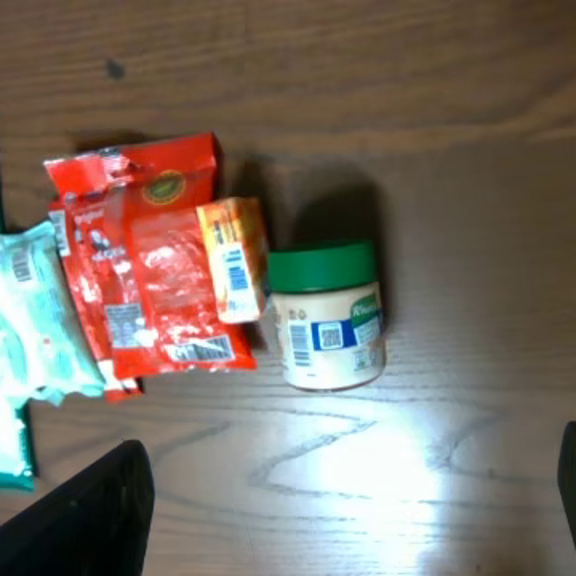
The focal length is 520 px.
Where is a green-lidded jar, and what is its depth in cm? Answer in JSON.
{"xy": [324, 280], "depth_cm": 29.1}
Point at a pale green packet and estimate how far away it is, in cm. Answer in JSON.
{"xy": [7, 266], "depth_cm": 36.6}
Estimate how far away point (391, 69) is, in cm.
32.5
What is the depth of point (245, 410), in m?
0.385
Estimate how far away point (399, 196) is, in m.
0.339
